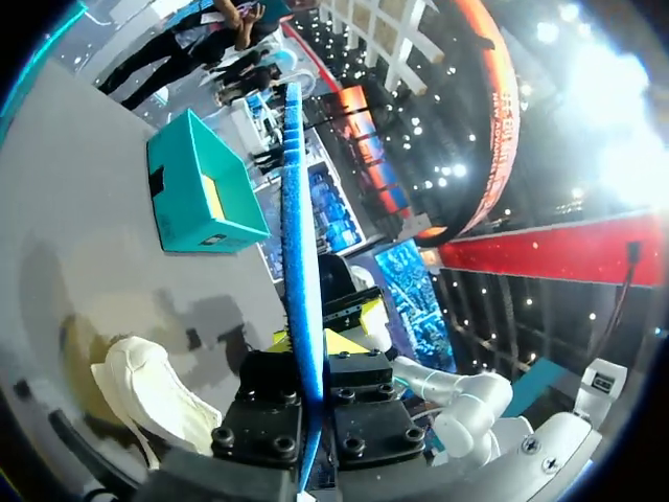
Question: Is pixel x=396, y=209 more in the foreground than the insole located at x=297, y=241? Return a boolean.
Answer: False

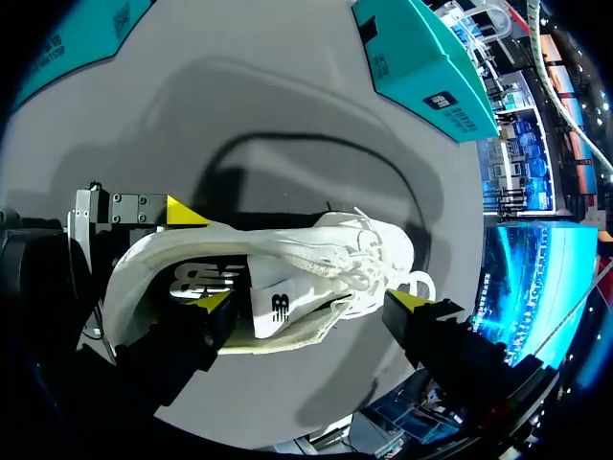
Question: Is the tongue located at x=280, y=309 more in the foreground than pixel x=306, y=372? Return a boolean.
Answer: True

